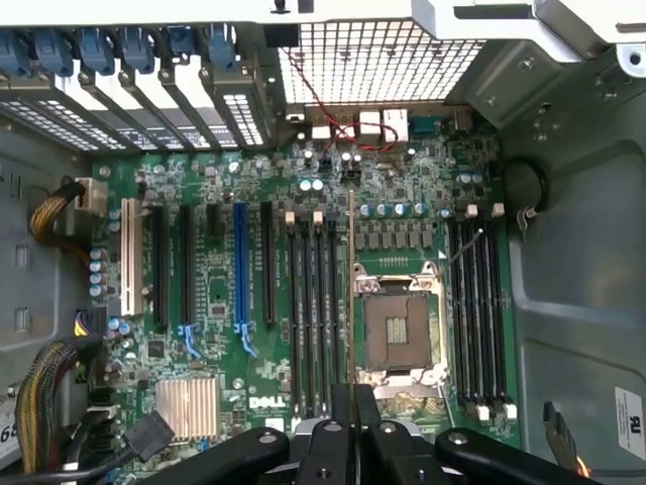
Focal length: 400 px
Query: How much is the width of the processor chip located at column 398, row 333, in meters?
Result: 0.048 m
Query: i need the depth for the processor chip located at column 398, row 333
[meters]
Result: 0.305 m
